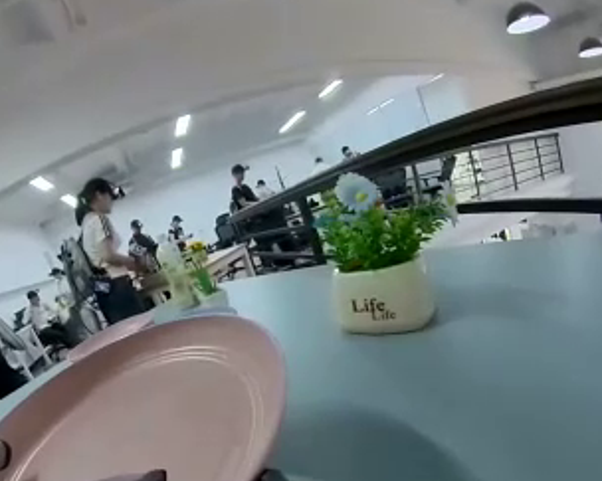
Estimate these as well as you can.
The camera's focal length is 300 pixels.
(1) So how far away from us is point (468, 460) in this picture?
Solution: 0.5 feet
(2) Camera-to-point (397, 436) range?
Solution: 0.6 feet
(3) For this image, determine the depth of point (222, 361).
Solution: 0.5 feet
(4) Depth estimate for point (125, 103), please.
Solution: 8.2 feet
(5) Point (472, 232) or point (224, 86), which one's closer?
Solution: point (224, 86)
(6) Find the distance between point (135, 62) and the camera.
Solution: 8.4 feet
